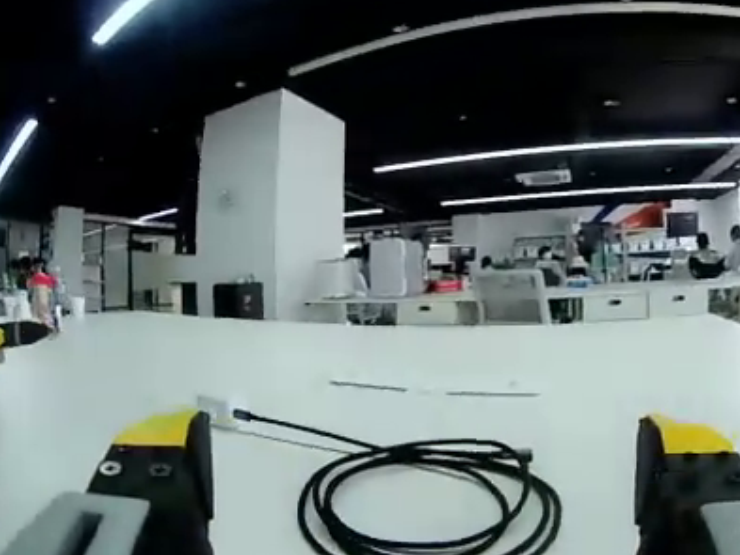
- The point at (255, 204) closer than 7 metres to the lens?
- Yep.
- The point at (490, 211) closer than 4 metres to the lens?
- Nope.
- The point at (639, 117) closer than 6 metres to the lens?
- Yep.
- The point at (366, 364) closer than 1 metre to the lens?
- Yep.
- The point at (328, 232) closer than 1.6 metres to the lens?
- Nope.
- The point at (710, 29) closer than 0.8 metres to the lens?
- Nope.
